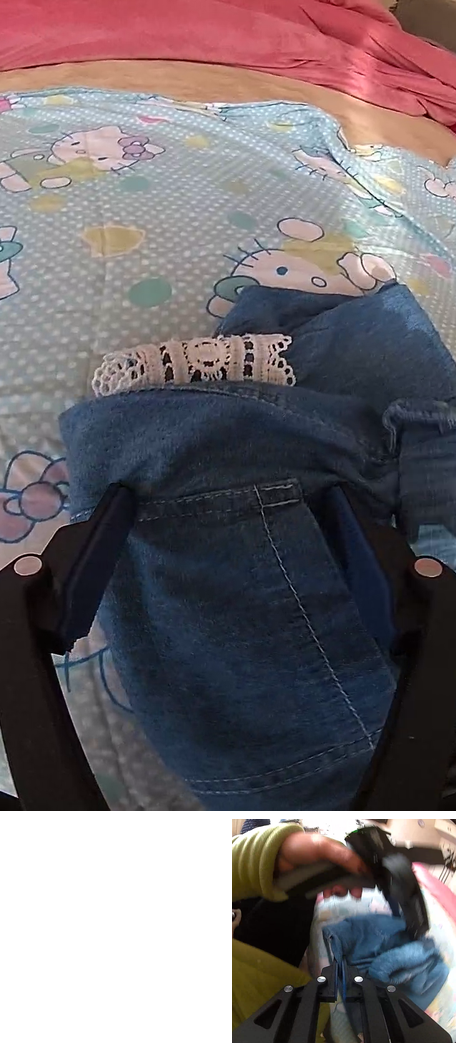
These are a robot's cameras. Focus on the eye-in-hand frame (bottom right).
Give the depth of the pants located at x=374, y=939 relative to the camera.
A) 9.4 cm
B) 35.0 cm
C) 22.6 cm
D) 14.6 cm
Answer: D
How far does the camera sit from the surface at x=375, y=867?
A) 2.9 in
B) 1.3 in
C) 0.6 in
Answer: A
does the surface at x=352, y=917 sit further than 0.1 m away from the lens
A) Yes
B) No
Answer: A
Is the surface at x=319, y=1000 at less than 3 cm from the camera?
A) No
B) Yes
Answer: A
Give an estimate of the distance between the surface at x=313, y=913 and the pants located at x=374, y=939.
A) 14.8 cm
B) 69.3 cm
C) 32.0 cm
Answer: A
